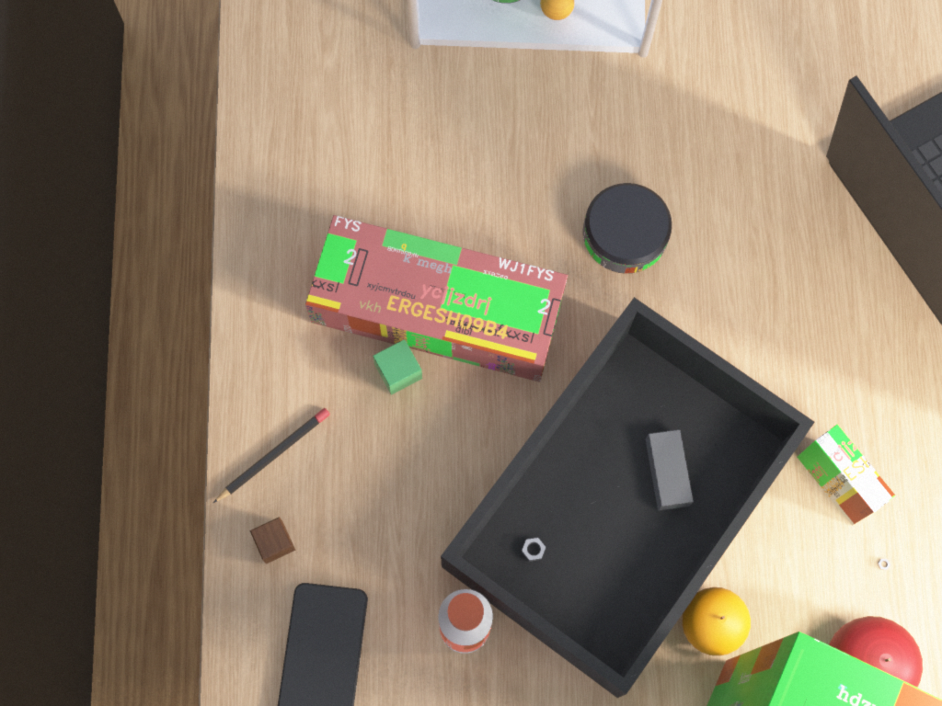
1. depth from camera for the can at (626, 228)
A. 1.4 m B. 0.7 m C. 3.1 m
A
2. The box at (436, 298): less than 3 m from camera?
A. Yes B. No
A
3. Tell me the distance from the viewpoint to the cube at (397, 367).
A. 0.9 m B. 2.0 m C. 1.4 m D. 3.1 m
C
